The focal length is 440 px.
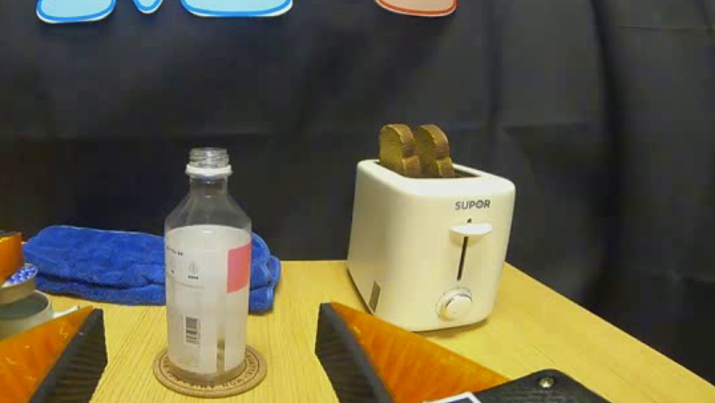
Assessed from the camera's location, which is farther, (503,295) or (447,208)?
(503,295)

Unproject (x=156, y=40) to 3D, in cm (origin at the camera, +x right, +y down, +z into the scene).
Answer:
(-25.3, -23.7, 46.8)

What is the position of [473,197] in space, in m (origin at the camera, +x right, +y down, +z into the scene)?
(0.109, -0.001, 0.385)

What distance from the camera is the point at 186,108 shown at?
507 mm

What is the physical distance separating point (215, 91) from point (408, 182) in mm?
299

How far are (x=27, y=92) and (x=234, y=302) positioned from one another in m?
0.46

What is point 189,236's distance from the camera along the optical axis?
251 millimetres

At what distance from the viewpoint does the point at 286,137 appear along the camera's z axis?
22.21 inches

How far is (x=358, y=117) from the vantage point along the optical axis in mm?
592

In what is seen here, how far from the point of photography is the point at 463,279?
408 millimetres

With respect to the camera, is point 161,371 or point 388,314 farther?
point 388,314

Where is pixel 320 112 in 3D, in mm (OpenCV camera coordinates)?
(-48, -137, 571)

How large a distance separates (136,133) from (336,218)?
1.029ft

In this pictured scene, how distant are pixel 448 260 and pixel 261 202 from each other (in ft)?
0.96

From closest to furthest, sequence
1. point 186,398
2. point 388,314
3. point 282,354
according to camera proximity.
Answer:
1. point 186,398
2. point 282,354
3. point 388,314

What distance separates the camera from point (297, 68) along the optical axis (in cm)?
54.3

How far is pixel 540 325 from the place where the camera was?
0.41m

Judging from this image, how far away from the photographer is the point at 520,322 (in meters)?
0.42

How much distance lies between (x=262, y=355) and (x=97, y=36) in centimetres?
48.4

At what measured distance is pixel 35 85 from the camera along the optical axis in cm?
42.9

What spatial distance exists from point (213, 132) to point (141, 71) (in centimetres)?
13.5

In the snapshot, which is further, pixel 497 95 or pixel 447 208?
pixel 497 95

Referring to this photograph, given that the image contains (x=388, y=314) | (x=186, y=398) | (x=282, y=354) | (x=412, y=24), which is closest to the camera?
(x=186, y=398)
